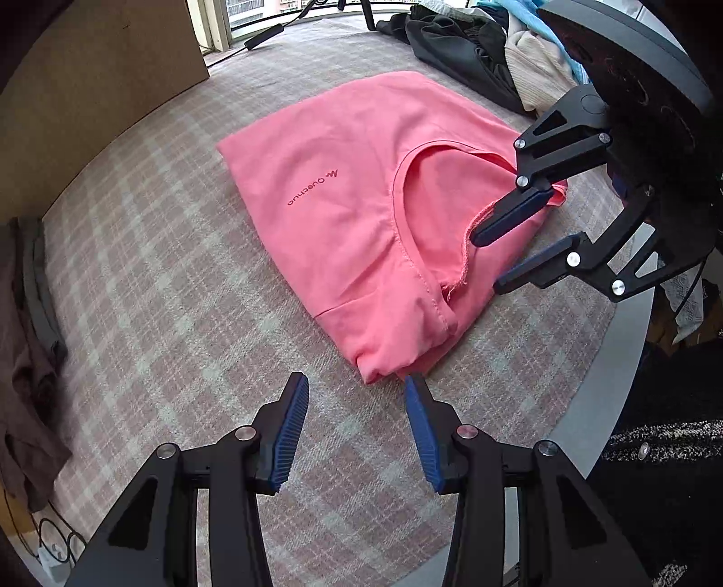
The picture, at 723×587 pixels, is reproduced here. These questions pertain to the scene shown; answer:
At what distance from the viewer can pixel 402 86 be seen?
0.790 feet

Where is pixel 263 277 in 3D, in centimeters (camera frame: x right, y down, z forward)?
(-6.9, -2.2, 19.6)

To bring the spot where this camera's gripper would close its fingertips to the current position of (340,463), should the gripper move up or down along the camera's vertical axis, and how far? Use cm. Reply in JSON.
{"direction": "down", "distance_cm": 7.0}

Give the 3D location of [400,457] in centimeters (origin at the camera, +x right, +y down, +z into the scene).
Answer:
(2.9, 10.3, 16.7)

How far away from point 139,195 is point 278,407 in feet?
0.94

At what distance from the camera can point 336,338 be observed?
17.4cm

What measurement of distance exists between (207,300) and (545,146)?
260mm

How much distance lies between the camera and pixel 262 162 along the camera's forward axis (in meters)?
0.21

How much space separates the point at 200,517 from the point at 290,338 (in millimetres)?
164

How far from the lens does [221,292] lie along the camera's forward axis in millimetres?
190

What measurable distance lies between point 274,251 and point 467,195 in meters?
0.16

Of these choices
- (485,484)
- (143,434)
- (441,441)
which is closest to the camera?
(485,484)

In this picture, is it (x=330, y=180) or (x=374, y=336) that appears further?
(x=330, y=180)

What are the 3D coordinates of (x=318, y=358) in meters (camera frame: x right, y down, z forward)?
(-0.026, 0.035, 0.183)

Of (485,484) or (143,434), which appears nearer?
(485,484)

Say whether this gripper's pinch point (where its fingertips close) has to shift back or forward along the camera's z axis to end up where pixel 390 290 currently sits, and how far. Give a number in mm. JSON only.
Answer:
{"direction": "forward", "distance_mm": 41}

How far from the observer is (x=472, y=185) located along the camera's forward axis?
7.94 inches

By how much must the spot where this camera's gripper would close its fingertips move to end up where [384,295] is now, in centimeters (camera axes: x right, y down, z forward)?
(1.7, -4.1, 4.1)

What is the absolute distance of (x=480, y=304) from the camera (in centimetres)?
18.9

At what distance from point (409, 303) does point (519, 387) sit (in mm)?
118

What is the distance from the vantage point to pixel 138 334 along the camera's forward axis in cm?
17.5

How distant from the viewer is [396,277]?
173mm

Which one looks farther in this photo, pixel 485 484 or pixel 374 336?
pixel 374 336

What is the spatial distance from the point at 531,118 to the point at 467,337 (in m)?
0.35

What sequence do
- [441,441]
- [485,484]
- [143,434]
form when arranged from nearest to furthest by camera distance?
[485,484] → [441,441] → [143,434]

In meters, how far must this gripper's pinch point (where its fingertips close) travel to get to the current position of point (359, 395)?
0.05

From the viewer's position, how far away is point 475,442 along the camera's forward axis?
71mm
